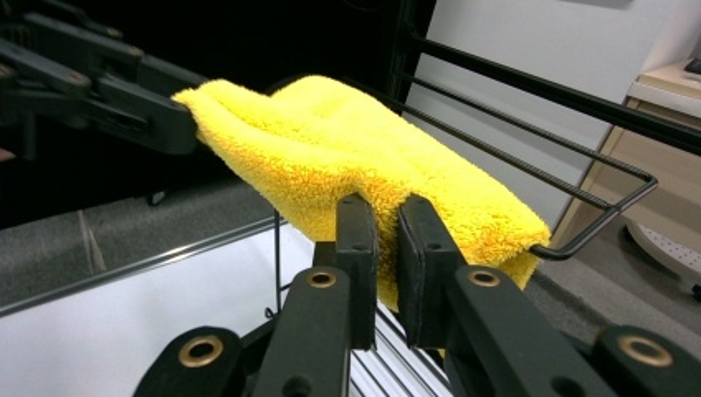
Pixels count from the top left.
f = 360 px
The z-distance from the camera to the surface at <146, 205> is one hundred fifty-one centimetres.
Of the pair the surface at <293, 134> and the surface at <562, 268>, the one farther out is the surface at <562, 268>.
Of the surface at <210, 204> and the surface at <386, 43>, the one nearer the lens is the surface at <386, 43>.
